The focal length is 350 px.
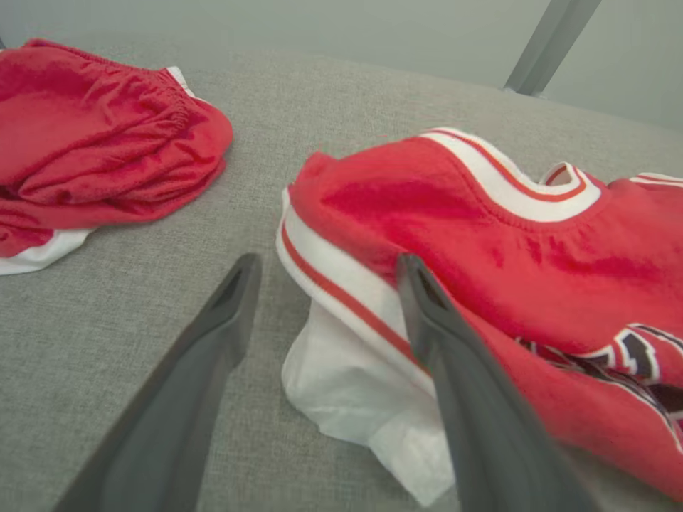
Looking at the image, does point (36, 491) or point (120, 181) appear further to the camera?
point (120, 181)

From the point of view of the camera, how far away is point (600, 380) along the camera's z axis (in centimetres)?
12.3

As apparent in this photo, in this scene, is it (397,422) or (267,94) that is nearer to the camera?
(397,422)

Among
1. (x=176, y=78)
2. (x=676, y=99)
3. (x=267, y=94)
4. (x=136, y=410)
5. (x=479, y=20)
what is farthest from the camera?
(x=676, y=99)

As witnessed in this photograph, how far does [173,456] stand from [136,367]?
0.100 metres

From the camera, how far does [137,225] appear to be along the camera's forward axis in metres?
0.175

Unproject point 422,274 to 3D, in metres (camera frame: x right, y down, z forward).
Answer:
(0.022, 0.005, 0.095)

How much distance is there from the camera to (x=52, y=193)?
5.63 inches

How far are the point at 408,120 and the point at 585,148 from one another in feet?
0.506

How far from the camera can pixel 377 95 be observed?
0.291m

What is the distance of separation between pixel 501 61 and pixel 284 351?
64.8 centimetres

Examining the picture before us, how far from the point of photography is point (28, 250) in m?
0.147

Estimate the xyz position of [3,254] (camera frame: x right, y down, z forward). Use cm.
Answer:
(-15.7, 0.0, 14.7)

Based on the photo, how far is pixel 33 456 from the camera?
0.388 feet

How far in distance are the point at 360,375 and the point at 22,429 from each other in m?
0.131

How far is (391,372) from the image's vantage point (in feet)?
0.374

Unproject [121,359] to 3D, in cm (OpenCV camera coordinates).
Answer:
(-9.2, 4.4, 14.0)

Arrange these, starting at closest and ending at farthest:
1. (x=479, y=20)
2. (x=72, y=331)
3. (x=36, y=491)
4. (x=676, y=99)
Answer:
1. (x=36, y=491)
2. (x=72, y=331)
3. (x=479, y=20)
4. (x=676, y=99)

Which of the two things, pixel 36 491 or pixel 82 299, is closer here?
pixel 36 491

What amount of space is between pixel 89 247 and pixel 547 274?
20.9cm

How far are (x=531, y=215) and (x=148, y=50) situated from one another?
0.336 metres

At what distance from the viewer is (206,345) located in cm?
7.3

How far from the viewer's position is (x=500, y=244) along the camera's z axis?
0.445 ft
